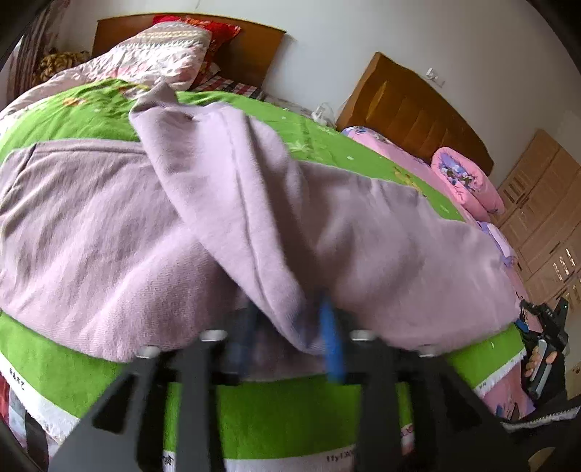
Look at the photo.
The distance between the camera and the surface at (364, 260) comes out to 7.1 inches.
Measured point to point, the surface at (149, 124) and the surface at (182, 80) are 33.1 inches apart.
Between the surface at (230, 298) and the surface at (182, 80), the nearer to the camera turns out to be the surface at (230, 298).
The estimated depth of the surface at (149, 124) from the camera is 6.3 inches.
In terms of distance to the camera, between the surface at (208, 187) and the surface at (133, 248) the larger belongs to the surface at (208, 187).
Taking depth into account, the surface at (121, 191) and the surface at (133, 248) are 2.1 inches apart.
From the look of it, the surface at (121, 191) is 4.9 inches from the camera.
